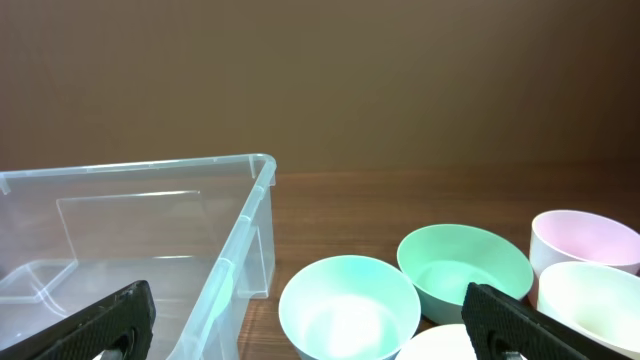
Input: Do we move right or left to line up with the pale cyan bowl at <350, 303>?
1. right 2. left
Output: 1
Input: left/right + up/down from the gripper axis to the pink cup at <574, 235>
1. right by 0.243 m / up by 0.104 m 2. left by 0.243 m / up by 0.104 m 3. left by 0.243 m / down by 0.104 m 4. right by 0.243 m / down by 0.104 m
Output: 4
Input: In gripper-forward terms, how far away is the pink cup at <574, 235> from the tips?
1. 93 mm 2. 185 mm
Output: 2
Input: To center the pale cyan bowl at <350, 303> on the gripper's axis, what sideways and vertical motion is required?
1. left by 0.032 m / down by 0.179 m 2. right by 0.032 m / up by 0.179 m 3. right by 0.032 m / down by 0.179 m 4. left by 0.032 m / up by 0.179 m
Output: 3
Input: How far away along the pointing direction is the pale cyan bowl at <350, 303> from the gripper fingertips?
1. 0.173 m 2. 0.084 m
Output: 1
